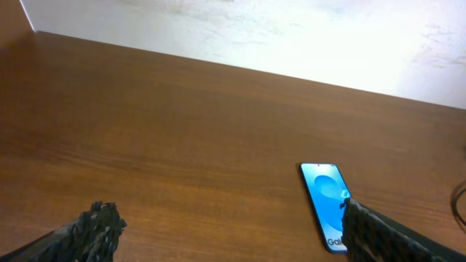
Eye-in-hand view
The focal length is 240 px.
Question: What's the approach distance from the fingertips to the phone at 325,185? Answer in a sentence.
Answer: Moving straight along its axis, the tool tip reaches the level of the phone at 325,185 after 0.257 m.

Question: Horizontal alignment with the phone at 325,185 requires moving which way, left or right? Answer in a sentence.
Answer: Relative to the gripper, the phone at 325,185 is on the right.

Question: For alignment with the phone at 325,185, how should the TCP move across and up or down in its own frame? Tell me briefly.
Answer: Move the gripper 0.161 m right and 0.194 m down.

